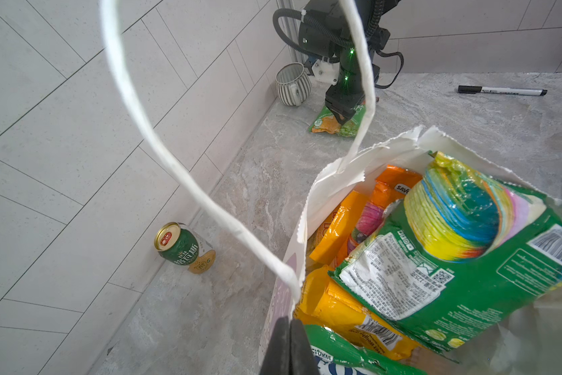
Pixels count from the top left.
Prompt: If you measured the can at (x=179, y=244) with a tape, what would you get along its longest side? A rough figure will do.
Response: 120 mm.

